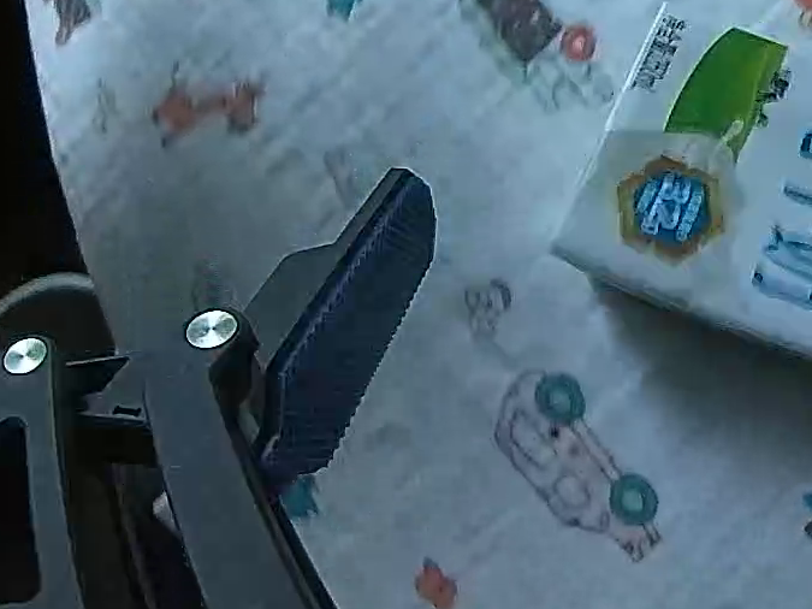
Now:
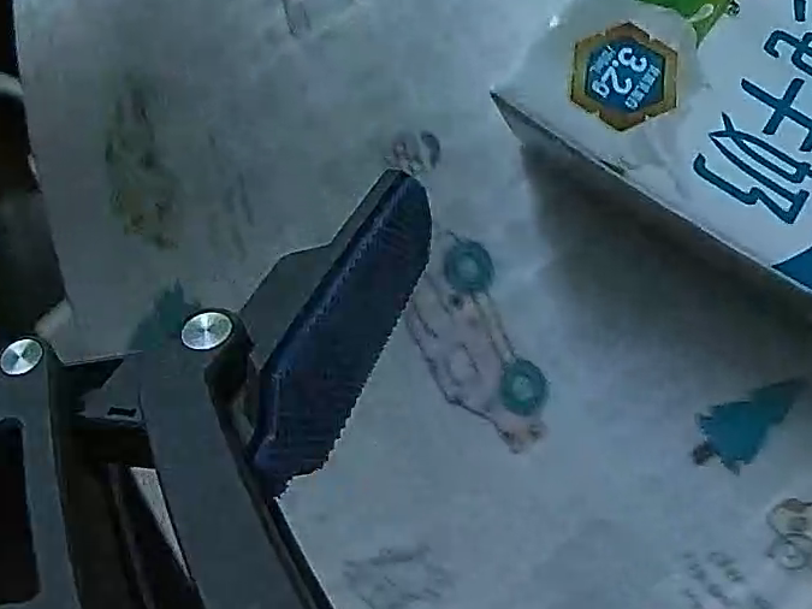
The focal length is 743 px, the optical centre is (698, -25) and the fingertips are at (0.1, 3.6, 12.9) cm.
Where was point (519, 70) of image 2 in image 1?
[570, 220]
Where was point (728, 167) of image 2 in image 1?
[785, 276]
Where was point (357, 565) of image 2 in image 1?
out of view
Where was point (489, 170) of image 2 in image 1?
[561, 304]
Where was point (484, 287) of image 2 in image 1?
[579, 415]
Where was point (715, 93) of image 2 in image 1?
[760, 206]
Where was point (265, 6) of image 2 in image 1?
[314, 183]
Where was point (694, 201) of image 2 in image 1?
[759, 317]
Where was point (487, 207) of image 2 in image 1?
[567, 340]
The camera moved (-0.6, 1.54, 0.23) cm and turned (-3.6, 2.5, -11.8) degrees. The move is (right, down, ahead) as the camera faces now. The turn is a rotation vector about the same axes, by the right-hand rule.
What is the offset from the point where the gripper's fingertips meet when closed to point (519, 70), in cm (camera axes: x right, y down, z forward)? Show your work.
Match in image 1: (570, 220)
Lens distortion: too large to triangulate
Estimated depth: about 14.6 cm
Right of the camera = (x - centre x) * depth / focal length = (519 - 698) * 14.6 / 743 = -3.5 cm
Down from the camera = (y - centre y) * depth / focal length = (70 - (-25)) * 14.6 / 743 = 1.9 cm
From the fingertips = (right, down, depth) - fingertips = (-3.5, 1.9, 14.6) - (0.1, 3.6, 12.9) = (-3.6, -1.7, 1.7) cm
Is that point where the fingertips would close? no
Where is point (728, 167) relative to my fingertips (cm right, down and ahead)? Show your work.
Match in image 1: (785, 276)
Lens distortion: too large to triangulate
Estimated depth: about 14.2 cm
Right of the camera = (x - centre x) * depth / focal length = (728 - 698) * 14.2 / 743 = 0.6 cm
Down from the camera = (y - centre y) * depth / focal length = (167 - (-25)) * 14.2 / 743 = 3.7 cm
From the fingertips = (right, down, depth) - fingertips = (0.6, 3.7, 14.2) - (0.1, 3.6, 12.9) = (0.5, 0.1, 1.3) cm
Is that point where the fingertips would close? maybe
